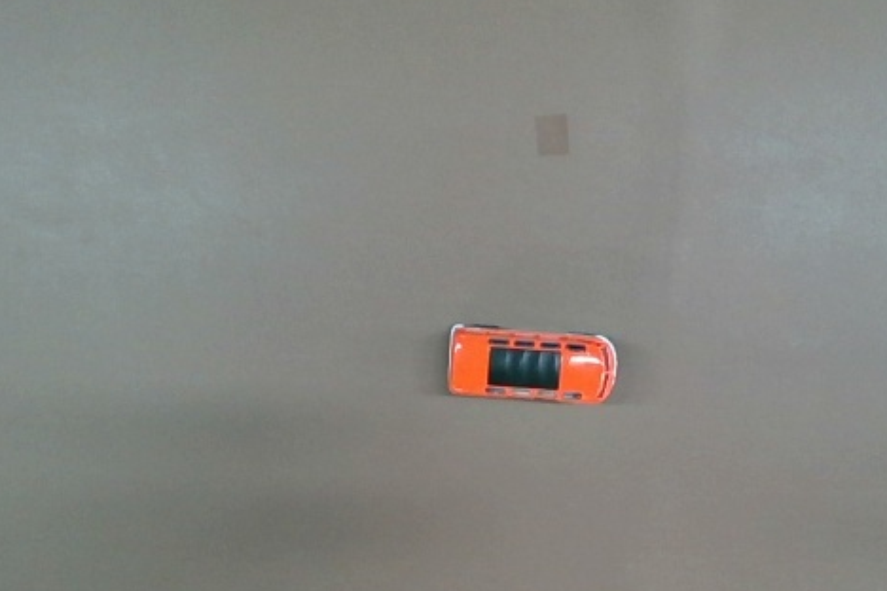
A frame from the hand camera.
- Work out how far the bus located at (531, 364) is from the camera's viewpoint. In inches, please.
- Roughly 20.1 inches from the viewpoint.
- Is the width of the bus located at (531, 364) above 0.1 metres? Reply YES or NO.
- NO
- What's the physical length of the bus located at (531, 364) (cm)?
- Probably 11.9 centimetres.
